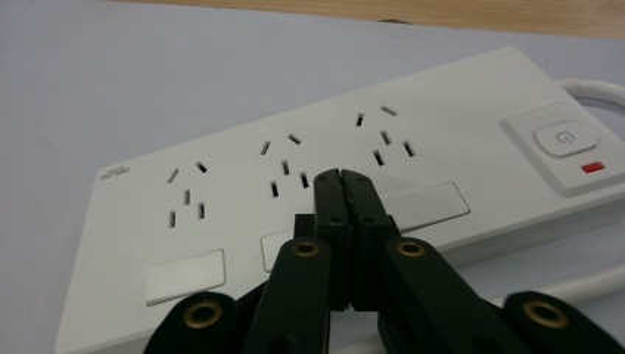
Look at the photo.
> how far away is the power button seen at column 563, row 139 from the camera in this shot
Close to 11.5 cm.
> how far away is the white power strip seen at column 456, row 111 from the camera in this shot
Close to 13.5 cm.
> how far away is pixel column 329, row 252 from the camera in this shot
Close to 7.1 cm.
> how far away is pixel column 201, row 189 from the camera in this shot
Close to 13.7 cm.
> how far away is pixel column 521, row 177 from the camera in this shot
Close to 11.3 cm.
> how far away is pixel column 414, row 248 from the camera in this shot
Close to 7.3 cm.
